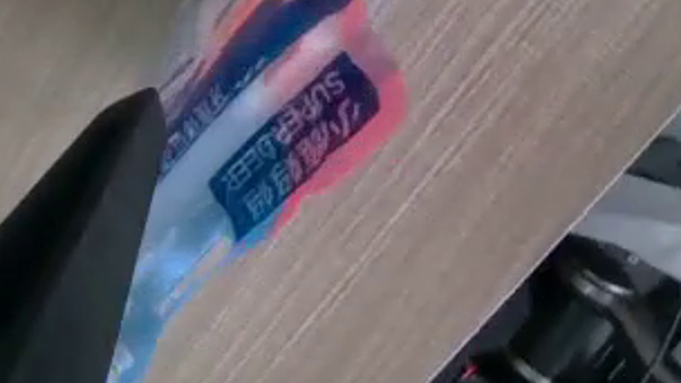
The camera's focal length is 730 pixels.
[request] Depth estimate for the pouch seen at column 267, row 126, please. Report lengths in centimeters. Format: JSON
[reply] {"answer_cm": 14}
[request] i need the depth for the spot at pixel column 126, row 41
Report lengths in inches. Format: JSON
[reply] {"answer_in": 13}
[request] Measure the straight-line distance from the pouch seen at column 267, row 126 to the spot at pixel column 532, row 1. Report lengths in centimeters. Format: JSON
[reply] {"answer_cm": 19}
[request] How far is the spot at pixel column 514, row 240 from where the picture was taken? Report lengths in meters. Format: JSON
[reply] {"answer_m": 0.33}
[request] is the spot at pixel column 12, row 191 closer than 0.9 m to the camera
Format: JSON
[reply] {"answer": true}
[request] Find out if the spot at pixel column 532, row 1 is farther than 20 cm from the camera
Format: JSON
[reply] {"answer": true}
